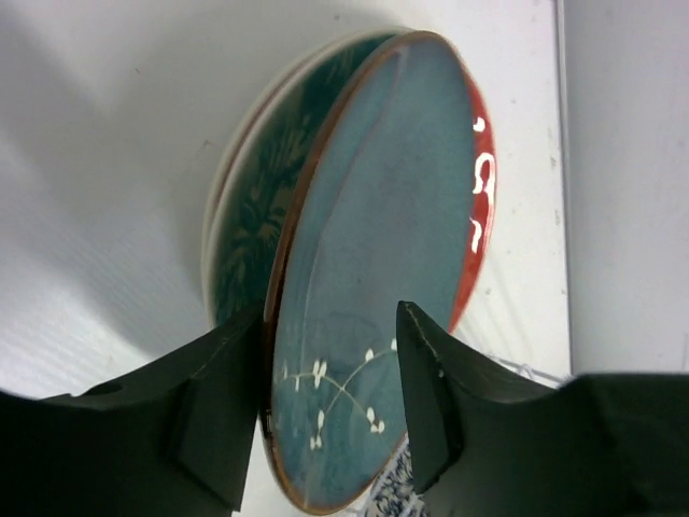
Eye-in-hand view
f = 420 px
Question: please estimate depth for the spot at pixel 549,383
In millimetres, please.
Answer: 675 mm

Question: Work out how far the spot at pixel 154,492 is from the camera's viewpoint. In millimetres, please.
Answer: 68 mm

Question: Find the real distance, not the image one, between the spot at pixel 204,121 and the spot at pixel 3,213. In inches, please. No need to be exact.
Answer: 3 in

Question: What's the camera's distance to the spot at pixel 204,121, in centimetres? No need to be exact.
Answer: 17 cm

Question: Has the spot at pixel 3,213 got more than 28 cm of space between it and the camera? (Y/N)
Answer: N

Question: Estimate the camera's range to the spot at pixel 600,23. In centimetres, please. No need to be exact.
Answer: 38 cm

